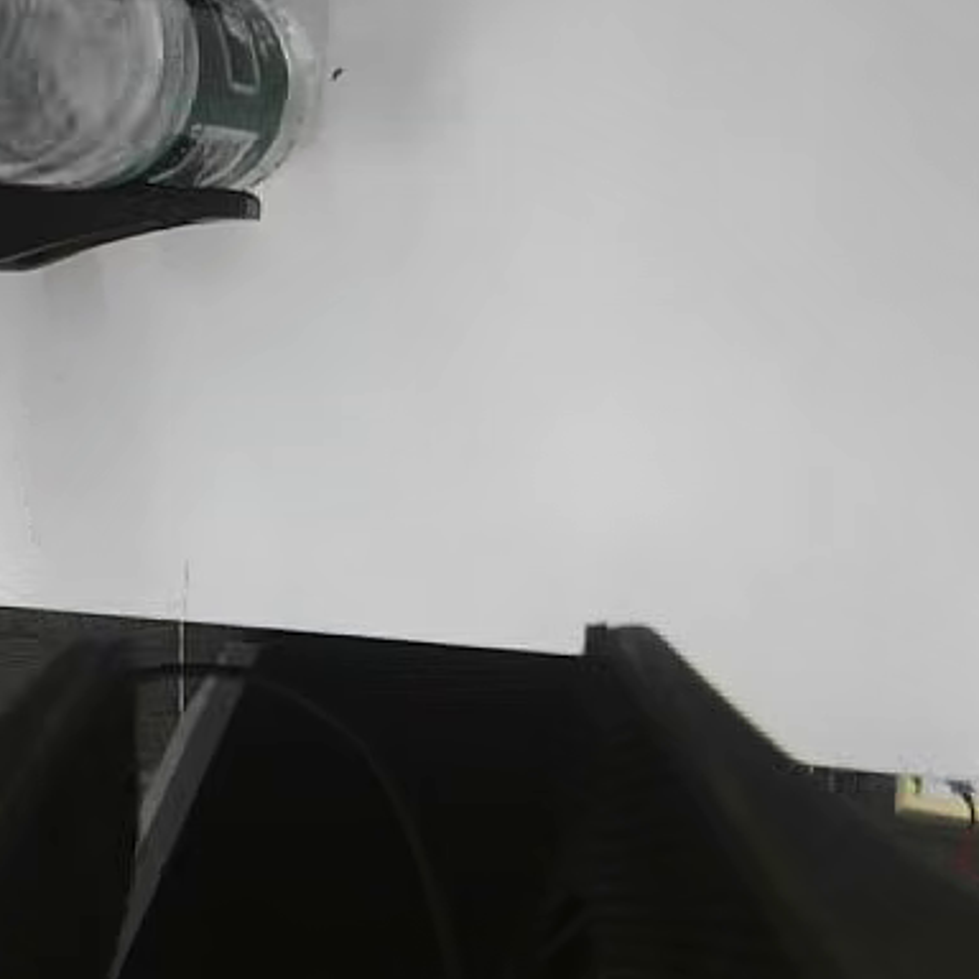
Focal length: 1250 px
wrist camera vertical offset from the gripper's centerline to the bottle
Measure in m. Use a full sentence.
Answer:
In the end effector frame, the vertical misalignment between the approach axis and the bottle is 0.047 metres up.
Give me the depth of the bottle. Measure in m. Use a full sentence.
Answer:
The distance between the lens and the bottle is 0.244 metres.
Does the bottle appear on the right-hand side relative to the gripper? Write 1 for yes and 0 for no.
Answer:
0
